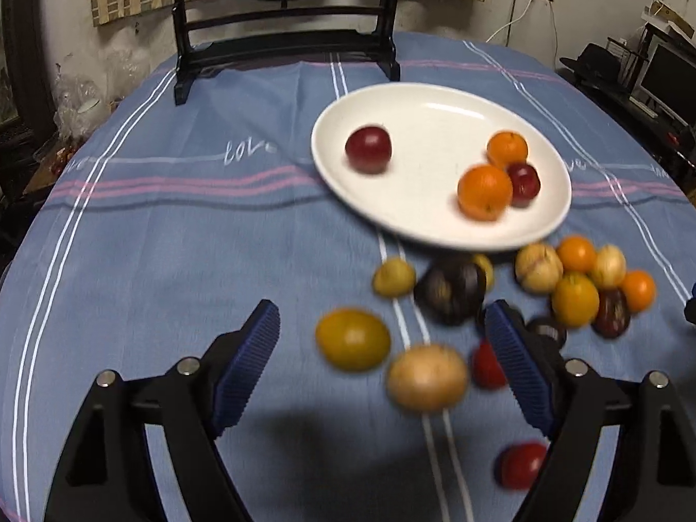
the dark purple fruit at [451, 288] real width:
42 mm
deeper of the bench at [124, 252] and the yellow-green fruit at [353, 338]:
the bench
the white plate observed depth:
372 mm
less depth (the dark purple fruit at [451, 288] vs the tan fruit at [426, 384]):
the tan fruit
